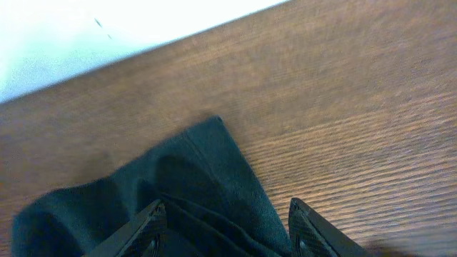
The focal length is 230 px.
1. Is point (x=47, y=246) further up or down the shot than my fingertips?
In the shot, point (x=47, y=246) appears further down.
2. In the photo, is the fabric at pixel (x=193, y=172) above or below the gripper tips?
The fabric at pixel (x=193, y=172) appears above the gripper tips in the photo.
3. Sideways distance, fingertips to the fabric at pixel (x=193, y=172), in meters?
From here, 0.020 m left.
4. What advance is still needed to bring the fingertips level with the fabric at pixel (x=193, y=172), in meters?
Still 0.039 m.
